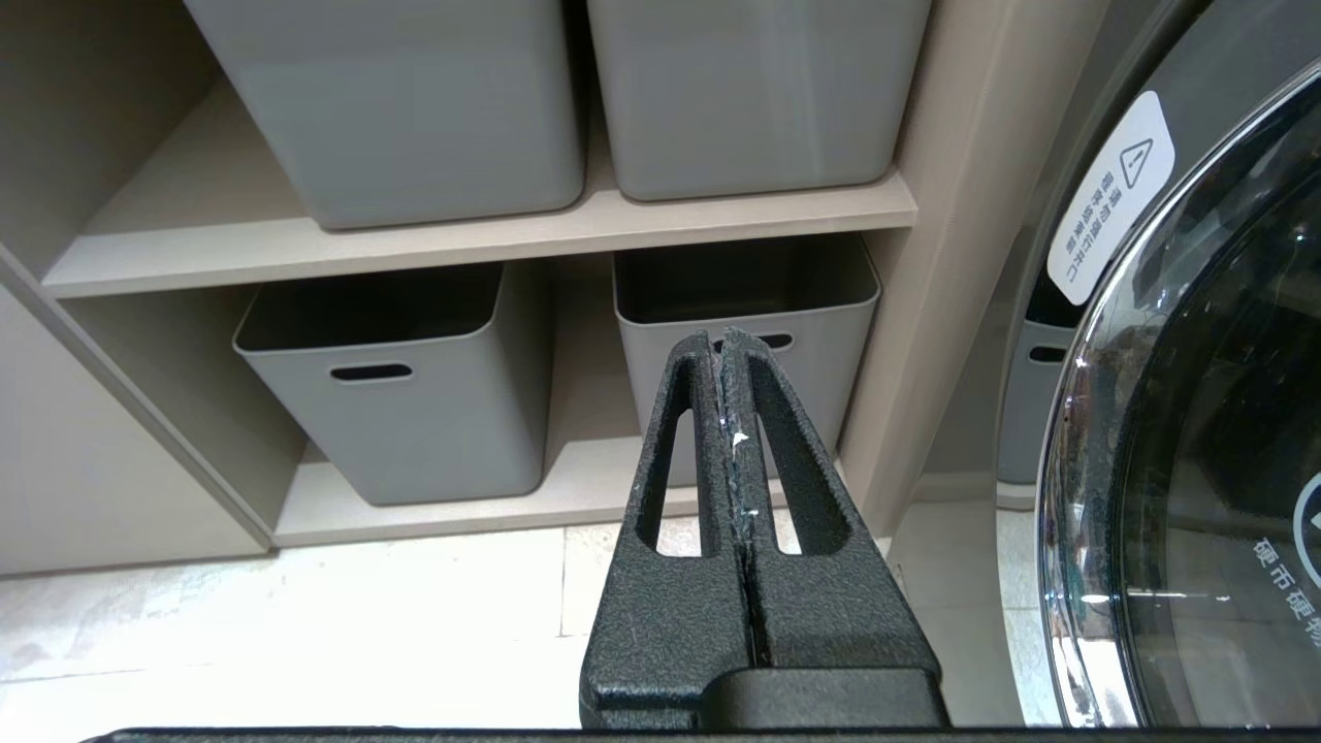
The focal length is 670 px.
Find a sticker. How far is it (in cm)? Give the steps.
Pixel: (1130, 168)
Edges: (1054, 282), (1164, 119)
Apparent size = sqrt((1164 - 1054)^2 + (282 - 119)^2) = 197 px
Actual size: about 9.4 cm
Depth = focal length * actual size / apparent size = 670 * 9.4 / 197 = 32.0 cm
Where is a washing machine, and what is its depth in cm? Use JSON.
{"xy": [1158, 455], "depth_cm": 33.8}
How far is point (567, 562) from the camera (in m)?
0.823
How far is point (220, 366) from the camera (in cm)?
74.0
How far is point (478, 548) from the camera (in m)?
0.843
